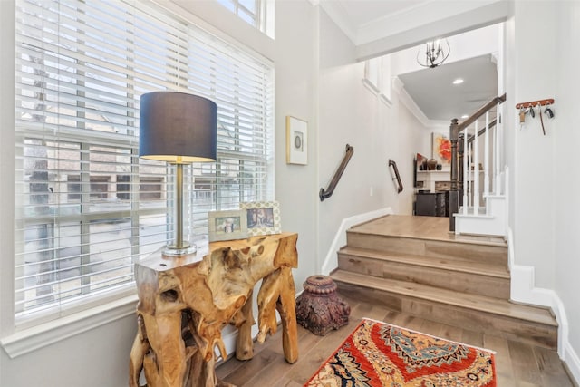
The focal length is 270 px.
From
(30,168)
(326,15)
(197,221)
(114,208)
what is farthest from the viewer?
(326,15)

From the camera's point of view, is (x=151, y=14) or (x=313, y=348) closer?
(x=151, y=14)

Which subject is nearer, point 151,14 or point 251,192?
point 151,14

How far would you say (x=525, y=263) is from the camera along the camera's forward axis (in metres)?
2.10

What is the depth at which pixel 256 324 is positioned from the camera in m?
1.96

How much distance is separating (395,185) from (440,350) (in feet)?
12.4

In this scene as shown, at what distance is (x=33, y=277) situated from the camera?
3.40 feet

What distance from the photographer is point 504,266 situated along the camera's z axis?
2430 mm

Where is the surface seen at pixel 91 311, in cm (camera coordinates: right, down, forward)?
(-84, 50, 116)

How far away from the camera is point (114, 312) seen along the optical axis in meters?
1.22

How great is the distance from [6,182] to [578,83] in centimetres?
275

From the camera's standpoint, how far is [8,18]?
95 cm

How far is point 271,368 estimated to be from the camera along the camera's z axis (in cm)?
169

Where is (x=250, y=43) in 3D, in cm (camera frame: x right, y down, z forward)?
(-27, -104, 189)

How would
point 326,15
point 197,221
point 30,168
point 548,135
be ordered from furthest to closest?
1. point 326,15
2. point 548,135
3. point 197,221
4. point 30,168

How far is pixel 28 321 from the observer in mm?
1001

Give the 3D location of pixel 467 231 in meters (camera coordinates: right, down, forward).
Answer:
(1.95, 0.42, 3.02)

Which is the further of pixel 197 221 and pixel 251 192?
pixel 251 192

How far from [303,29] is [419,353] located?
270cm

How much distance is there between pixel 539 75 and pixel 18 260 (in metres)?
3.23

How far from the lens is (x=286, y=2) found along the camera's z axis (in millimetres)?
2227

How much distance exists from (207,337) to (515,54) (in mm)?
2925

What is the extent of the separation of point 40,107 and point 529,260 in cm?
308
